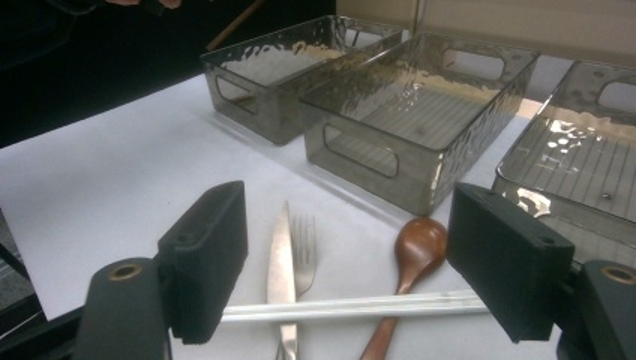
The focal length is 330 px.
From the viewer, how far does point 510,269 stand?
0.244ft

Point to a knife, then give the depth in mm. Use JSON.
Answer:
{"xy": [281, 263], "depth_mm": 248}

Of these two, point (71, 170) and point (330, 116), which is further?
point (71, 170)

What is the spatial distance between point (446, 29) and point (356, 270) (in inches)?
27.84

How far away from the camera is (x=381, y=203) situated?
31.4 centimetres

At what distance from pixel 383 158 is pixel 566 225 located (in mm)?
183

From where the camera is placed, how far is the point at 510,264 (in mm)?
74

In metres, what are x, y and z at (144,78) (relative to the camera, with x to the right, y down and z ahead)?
(-0.322, -0.189, 0.604)

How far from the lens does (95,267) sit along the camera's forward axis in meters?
0.277

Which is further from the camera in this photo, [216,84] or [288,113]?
[216,84]

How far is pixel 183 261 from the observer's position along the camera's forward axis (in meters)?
0.063

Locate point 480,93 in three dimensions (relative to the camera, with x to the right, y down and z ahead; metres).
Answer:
(0.224, -0.119, 0.446)

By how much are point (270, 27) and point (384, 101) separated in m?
0.410

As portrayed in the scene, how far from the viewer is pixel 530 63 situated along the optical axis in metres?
0.356

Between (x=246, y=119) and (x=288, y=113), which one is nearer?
(x=288, y=113)

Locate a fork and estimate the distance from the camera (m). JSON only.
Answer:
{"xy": [305, 249], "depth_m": 0.276}

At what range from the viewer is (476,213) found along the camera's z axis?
0.286 ft

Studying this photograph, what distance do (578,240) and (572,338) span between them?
185mm

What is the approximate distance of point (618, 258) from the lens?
197mm

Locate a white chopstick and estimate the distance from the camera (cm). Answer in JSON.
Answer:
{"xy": [353, 308], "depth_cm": 22.0}

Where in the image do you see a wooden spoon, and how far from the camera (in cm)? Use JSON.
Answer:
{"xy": [419, 245], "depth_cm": 25.7}
